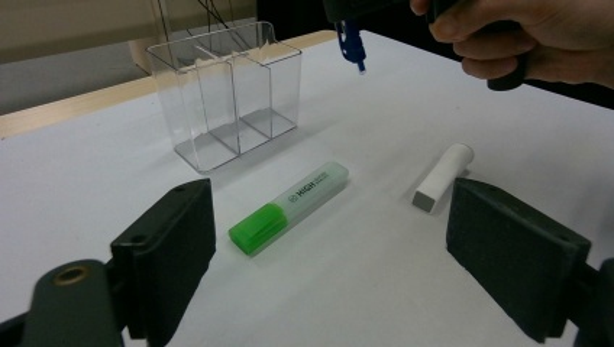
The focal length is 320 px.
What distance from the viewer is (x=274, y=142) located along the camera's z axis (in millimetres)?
337

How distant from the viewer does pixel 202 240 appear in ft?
0.282

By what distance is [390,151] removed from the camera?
336 millimetres

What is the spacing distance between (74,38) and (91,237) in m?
1.478

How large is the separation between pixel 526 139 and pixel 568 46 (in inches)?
8.24

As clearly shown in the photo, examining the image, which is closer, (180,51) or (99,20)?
(180,51)

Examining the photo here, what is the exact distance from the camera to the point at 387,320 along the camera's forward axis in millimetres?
200

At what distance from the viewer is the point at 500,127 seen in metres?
0.384

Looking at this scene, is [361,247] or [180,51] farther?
[180,51]

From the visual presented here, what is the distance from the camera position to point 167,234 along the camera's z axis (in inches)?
2.67

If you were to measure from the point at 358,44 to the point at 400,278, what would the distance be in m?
0.168

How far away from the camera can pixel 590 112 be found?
428mm

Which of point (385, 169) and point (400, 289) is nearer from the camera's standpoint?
point (400, 289)

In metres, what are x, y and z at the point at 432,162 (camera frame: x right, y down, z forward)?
(0.130, -0.012, 0.326)

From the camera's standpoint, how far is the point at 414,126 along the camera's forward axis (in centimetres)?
37.7

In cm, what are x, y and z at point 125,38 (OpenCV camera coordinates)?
(-83.4, -62.3, 143.2)

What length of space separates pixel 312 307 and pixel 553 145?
347 mm

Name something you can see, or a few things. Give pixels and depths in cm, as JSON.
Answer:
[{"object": "white stick", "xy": [443, 177], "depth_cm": 27.6}, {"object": "highlighter", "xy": [290, 207], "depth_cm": 25.1}]
